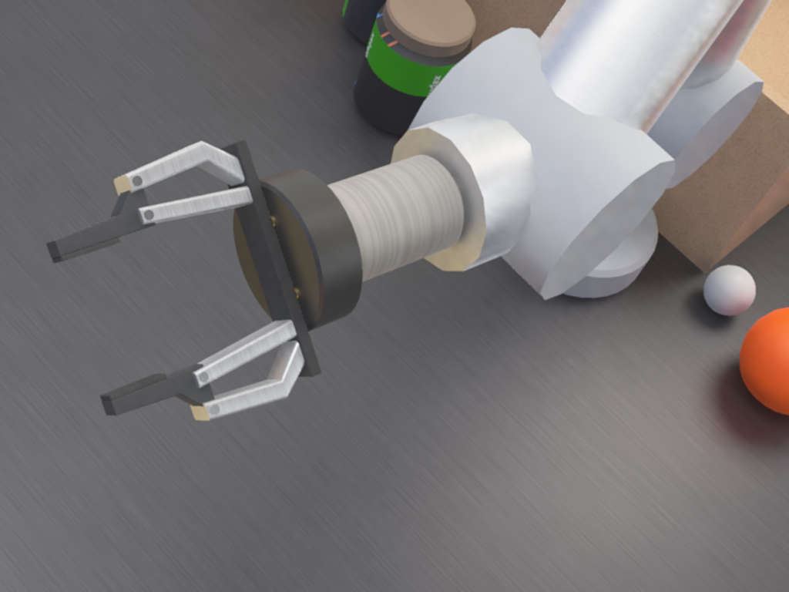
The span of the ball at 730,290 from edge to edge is 3.9 cm.
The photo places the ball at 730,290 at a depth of 96.9 cm.
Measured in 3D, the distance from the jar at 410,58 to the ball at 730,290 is 30.5 cm.
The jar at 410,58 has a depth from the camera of 94.9 cm.
